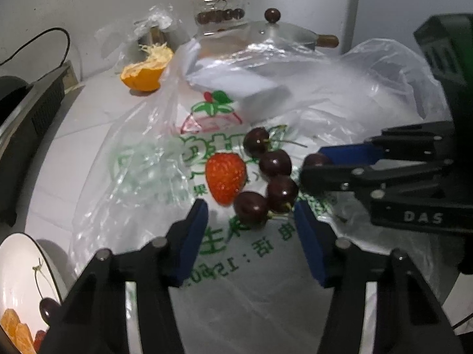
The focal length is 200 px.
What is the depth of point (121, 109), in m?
0.26
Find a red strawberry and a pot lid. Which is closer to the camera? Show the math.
Red strawberry: at (225, 176), depth: about 14.7 cm
Pot lid: at (284, 31), depth: about 32.5 cm
Depths: 14.7 < 32.5
Closer to the camera: red strawberry
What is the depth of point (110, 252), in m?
0.07
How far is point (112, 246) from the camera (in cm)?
11.3
